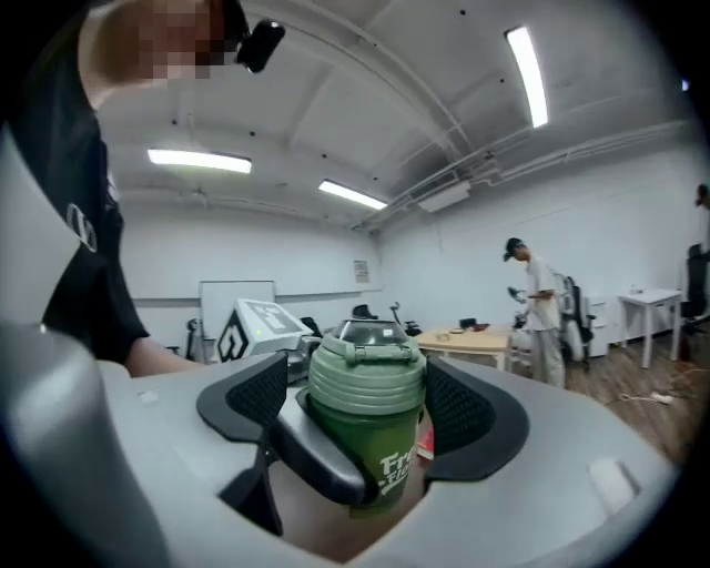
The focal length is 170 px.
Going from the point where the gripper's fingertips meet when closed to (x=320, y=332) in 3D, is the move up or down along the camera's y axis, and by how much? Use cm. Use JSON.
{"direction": "down", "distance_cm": 107.2}

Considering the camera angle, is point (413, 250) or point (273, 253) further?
point (413, 250)

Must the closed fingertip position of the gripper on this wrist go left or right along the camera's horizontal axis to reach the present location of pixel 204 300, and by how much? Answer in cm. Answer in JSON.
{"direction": "left", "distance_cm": 229.1}

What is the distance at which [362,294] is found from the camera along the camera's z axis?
4135mm

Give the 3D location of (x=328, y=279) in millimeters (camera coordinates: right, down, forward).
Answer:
(-541, 56, 3623)

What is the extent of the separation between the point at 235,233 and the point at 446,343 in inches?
139.96

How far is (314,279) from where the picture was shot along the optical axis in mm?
3432

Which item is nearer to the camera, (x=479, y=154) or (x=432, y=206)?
(x=479, y=154)

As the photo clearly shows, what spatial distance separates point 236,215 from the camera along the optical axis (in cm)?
265.8

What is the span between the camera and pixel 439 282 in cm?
323.2

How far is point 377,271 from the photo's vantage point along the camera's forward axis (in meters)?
4.52

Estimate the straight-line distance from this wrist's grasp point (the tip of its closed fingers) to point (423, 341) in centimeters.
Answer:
185.7

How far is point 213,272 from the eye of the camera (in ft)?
7.60

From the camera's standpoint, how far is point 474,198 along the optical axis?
101.39 inches

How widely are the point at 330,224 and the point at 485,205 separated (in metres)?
3.27

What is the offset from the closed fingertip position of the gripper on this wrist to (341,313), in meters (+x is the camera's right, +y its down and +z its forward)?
(-0.276, 0.783, 3.609)

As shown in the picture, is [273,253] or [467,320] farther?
[273,253]

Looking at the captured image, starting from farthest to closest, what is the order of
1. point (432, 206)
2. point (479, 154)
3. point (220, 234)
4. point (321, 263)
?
point (321, 263) → point (432, 206) → point (220, 234) → point (479, 154)

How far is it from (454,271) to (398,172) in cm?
216.1

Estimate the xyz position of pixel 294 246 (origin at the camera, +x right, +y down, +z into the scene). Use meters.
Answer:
(-1.202, -0.603, 3.271)

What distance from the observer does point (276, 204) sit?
9.120 ft

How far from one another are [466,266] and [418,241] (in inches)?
47.81

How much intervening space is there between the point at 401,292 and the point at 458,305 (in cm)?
142.9

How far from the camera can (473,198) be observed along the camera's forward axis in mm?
2589

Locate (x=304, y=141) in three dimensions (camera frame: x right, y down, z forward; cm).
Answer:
(-69.2, -190.5, 193.2)

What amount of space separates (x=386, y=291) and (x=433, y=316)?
1.43m

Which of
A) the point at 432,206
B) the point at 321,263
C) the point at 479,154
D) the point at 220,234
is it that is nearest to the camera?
the point at 479,154
